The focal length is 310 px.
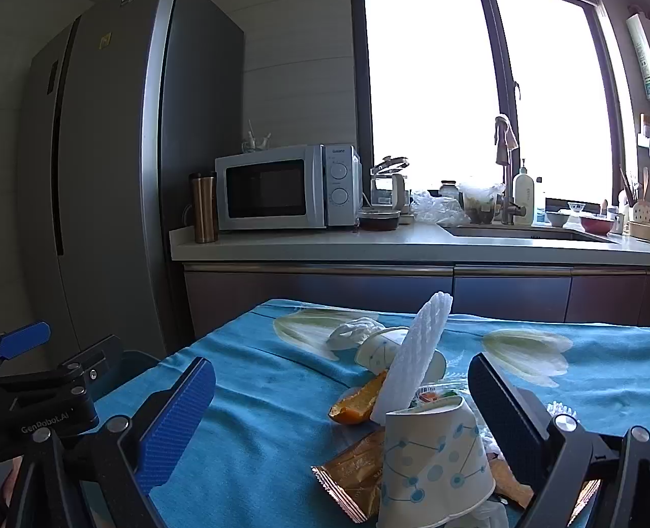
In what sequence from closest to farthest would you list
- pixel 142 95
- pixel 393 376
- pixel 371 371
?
pixel 393 376, pixel 371 371, pixel 142 95

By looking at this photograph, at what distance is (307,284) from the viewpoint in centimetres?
75.8

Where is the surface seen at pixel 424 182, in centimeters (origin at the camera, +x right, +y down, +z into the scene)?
(42.1, -35.0, 125.2)

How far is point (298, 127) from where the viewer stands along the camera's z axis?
4.009 feet

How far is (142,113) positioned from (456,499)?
937mm

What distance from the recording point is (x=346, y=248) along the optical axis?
28.36 inches

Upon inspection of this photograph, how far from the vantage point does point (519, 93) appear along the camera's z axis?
1109 mm

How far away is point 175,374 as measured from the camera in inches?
13.31

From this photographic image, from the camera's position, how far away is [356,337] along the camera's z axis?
0.387 meters

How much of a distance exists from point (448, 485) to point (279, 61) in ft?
4.858

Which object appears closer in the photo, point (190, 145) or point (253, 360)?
point (253, 360)

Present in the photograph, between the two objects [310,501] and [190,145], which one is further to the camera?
[190,145]

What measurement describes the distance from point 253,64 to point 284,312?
121.4 cm

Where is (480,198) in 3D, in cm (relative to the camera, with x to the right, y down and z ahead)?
(57.9, -24.9, 104.9)

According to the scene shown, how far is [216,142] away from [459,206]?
94.5cm

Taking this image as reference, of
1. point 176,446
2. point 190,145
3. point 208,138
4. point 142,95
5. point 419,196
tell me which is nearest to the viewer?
point 176,446

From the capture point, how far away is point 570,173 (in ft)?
3.739

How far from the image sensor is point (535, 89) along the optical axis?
3.553ft

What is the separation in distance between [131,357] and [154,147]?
0.557 metres

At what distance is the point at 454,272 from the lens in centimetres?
68.2

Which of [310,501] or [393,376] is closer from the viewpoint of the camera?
[310,501]

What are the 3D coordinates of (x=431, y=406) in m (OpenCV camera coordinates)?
(0.064, 0.086, 0.166)

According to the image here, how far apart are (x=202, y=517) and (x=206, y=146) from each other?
1.079m
